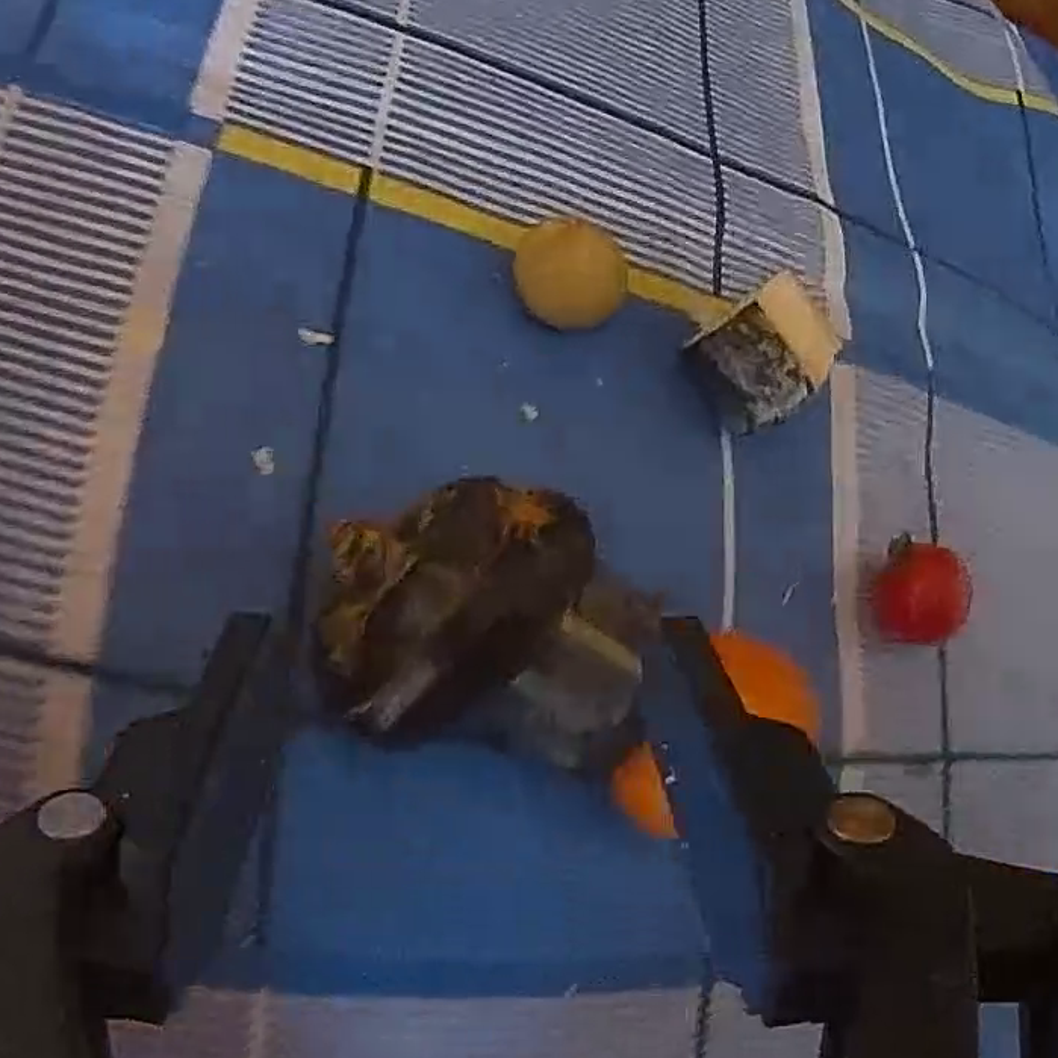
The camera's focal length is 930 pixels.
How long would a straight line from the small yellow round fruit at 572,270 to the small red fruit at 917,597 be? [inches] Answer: ~5 inches
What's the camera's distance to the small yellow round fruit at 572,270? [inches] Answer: About 8 inches.
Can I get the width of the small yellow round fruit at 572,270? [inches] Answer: 1 inch, roughly.
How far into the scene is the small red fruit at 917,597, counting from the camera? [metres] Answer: I'd estimate 0.20 metres.
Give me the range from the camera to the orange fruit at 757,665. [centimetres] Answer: About 16 centimetres from the camera.
